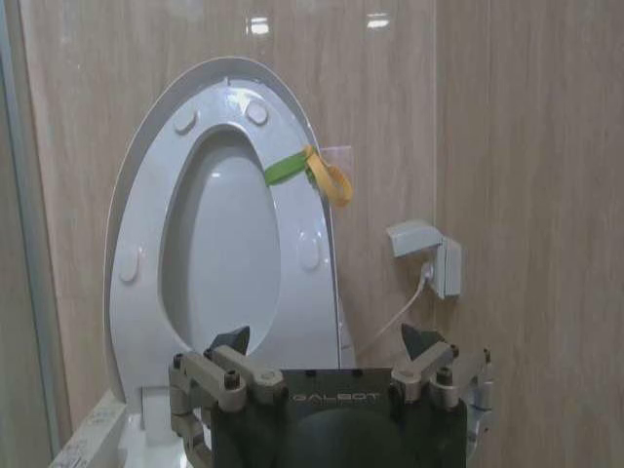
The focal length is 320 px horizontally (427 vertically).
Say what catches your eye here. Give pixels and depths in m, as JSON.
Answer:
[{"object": "lid", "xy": [219, 244], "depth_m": 0.553}]

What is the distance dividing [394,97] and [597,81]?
0.454 metres

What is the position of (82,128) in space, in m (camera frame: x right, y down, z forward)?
(-0.611, -0.222, 0.817)

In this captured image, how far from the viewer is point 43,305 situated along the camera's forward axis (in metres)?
0.830

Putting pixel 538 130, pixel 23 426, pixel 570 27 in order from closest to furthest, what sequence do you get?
1. pixel 570 27
2. pixel 538 130
3. pixel 23 426

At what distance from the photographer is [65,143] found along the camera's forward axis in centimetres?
81.9

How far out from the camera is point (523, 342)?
55.3cm

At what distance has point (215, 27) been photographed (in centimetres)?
79.9

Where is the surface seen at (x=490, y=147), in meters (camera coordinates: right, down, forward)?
(0.353, -0.141, 0.630)

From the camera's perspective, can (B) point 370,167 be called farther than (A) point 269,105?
Yes

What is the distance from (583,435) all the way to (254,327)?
49.3 centimetres

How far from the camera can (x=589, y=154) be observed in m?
0.401

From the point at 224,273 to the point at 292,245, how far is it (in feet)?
0.463

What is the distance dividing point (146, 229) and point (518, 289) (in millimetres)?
647

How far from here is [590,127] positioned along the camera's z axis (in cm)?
39.8

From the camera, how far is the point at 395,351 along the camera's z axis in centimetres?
82.7

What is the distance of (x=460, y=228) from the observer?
76.2 centimetres

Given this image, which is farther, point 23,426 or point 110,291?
point 23,426
